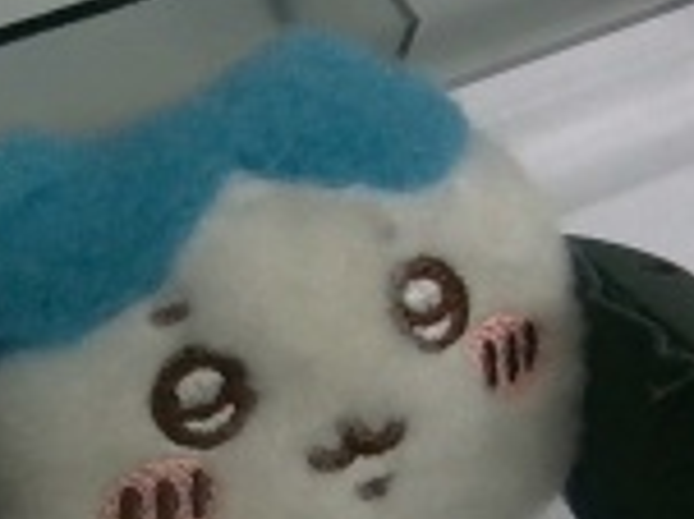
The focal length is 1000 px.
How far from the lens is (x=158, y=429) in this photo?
7.2 centimetres

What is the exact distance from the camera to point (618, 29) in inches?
6.39

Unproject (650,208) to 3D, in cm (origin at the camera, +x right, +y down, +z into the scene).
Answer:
(4.1, -0.7, 14.7)

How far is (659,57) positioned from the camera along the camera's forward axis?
161mm

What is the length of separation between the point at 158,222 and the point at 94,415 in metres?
0.015

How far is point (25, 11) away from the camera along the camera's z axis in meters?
0.142

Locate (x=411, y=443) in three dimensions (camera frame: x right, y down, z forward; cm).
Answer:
(0.5, 1.4, 7.7)

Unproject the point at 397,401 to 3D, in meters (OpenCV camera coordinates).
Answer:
(0.003, 0.011, 0.077)

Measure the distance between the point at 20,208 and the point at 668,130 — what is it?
0.107 metres

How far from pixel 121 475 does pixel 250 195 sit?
2.3cm

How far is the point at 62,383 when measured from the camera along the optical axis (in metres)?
0.072

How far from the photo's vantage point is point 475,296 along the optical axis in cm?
8.1

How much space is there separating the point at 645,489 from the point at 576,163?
0.242 ft

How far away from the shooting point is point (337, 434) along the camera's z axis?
7.5 centimetres

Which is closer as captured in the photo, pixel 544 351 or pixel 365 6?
pixel 544 351

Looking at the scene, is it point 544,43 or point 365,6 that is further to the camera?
point 544,43

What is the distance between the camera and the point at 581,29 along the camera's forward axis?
15.4 cm

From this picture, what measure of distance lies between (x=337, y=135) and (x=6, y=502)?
38mm

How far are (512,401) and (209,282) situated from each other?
0.027 metres

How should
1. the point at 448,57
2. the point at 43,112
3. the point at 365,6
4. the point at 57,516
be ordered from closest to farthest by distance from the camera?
the point at 57,516, the point at 43,112, the point at 365,6, the point at 448,57

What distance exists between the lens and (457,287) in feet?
0.263

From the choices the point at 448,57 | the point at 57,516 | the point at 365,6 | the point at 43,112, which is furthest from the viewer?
the point at 448,57

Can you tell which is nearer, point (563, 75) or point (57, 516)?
point (57, 516)
